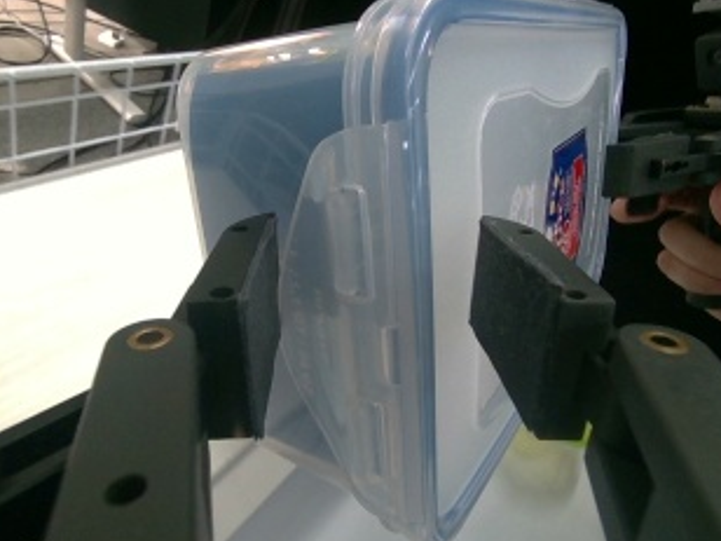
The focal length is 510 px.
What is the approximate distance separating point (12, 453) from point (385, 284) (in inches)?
2.95

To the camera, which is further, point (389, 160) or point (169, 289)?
point (169, 289)

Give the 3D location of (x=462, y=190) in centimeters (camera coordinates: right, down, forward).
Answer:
(2.7, -2.2, 13.9)

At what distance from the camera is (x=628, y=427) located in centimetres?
6.9

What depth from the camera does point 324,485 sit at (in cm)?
38.7

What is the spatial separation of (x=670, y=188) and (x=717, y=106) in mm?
85

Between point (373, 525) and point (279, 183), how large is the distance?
33.1 cm

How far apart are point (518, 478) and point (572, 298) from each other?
453mm

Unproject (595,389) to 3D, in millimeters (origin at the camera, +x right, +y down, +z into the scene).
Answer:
(35, 18, 77)

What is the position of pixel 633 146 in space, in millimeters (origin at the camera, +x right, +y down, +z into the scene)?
(119, -54, 225)

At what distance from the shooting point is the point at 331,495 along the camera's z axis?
1.265ft

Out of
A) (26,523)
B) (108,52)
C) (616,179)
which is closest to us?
(26,523)

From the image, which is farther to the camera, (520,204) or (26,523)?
(520,204)

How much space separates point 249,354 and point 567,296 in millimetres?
51

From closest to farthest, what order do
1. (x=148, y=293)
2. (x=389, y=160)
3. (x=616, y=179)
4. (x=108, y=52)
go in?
(x=389, y=160)
(x=616, y=179)
(x=148, y=293)
(x=108, y=52)

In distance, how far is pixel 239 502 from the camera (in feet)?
1.115

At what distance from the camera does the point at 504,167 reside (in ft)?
0.550

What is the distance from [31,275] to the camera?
1.316 ft

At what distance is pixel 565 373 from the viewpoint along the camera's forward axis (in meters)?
0.083

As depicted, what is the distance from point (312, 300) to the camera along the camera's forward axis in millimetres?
135

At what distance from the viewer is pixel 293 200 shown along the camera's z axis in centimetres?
13.3

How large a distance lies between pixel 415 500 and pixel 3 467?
0.105 metres

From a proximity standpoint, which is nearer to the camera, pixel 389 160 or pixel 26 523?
pixel 26 523
